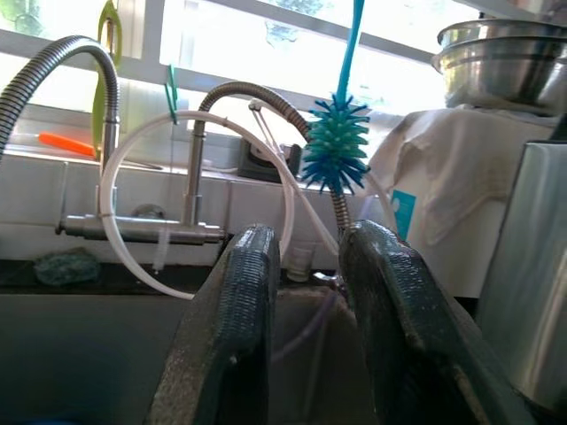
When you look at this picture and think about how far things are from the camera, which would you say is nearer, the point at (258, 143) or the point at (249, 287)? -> The point at (249, 287)
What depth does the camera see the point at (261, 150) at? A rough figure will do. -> About 419 mm
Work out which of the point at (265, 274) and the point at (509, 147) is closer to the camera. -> The point at (265, 274)
